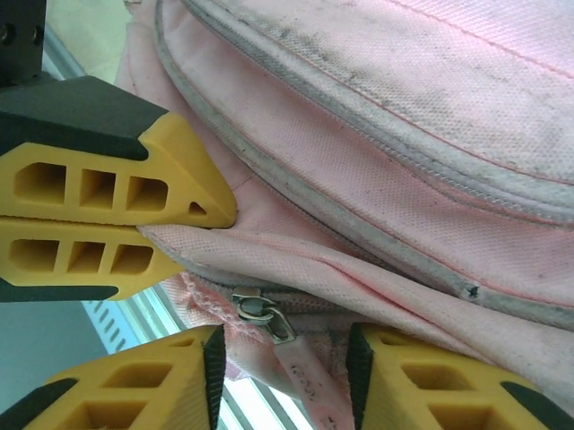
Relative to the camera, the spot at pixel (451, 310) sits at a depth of 73 millimetres.
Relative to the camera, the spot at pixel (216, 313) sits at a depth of 103 millimetres.
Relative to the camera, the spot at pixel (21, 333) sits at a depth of 390 millimetres.
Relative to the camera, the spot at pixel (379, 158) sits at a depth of 81 millimetres.
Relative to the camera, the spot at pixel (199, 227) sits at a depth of 96 millimetres.
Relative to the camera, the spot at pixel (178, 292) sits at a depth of 104 millimetres.
